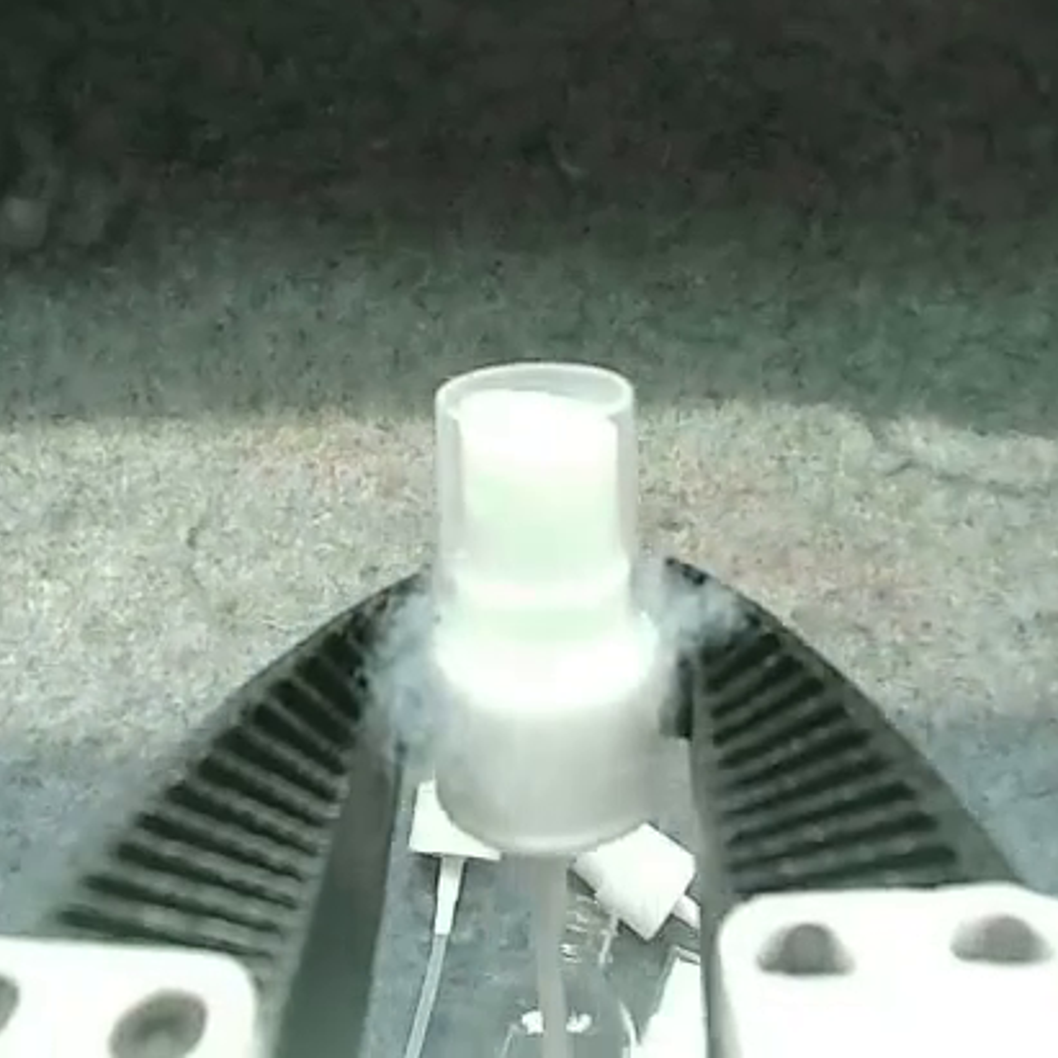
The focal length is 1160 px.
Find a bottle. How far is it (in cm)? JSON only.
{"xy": [598, 1018], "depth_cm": 28.6}
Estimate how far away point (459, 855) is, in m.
0.287
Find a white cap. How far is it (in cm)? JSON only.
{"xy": [552, 670], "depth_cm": 10.3}
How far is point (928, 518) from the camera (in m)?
0.340
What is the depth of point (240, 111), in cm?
35.0
